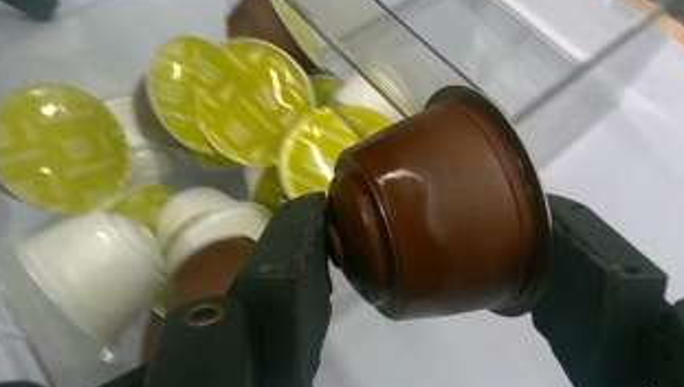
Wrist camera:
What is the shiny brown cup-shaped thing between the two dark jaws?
It looks like a coffee capsule.
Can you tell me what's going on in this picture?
A dark gripper is holding a shiny brown capsule above a clear container filled with more brown and white capsules, some showing yellow-green patterned lids.
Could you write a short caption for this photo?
A gripper picks a brown capsule from a clear bin of colorful pods.
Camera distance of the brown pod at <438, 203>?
8.3 centimeters
